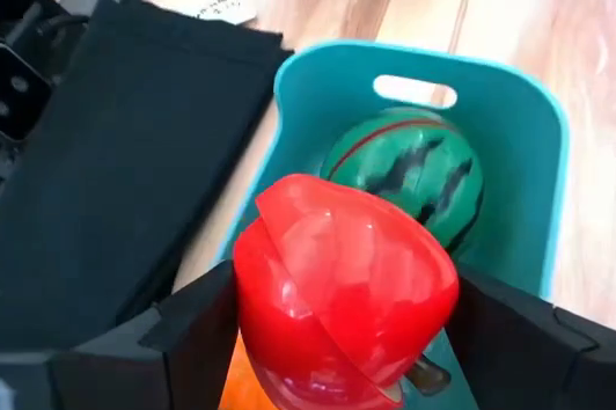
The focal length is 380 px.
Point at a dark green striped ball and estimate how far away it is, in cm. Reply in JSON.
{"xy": [405, 174], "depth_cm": 12.0}
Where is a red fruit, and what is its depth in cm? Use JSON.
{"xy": [343, 288], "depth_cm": 7.4}
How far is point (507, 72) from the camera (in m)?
0.127
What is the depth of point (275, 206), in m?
0.087
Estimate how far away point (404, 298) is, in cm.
7.4
